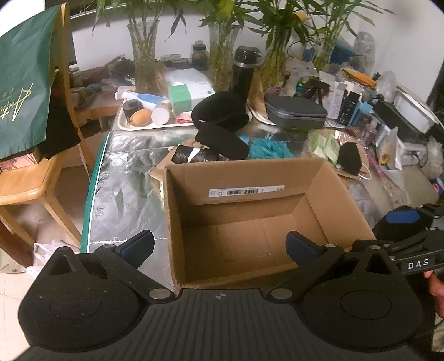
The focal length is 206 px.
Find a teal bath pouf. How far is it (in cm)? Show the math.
Pixel: (268, 149)
Edge pixels: (249, 148), (288, 147)
Apparent size = sqrt((288 - 249)^2 + (148 - 147)^2) = 39 px
Real size ≈ 8.5 cm
Distance from the camera = focal length * real size / apparent size = 206 * 8.5 / 39 = 44.9 cm
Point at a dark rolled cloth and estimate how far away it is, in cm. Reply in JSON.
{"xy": [194, 157], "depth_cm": 41.8}
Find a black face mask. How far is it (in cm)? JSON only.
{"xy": [349, 157], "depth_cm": 53.4}
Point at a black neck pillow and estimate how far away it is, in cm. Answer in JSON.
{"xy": [219, 114], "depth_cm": 50.5}
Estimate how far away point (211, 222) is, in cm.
38.3
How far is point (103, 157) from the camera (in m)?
0.486
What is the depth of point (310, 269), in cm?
7.3
